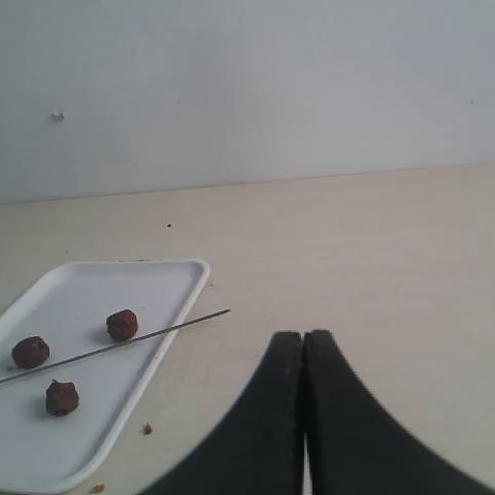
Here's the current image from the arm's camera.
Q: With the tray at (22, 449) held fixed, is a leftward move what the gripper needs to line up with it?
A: Yes
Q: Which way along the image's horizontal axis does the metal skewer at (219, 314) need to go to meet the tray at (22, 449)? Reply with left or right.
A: Left
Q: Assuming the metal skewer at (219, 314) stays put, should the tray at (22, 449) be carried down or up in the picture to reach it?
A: Up
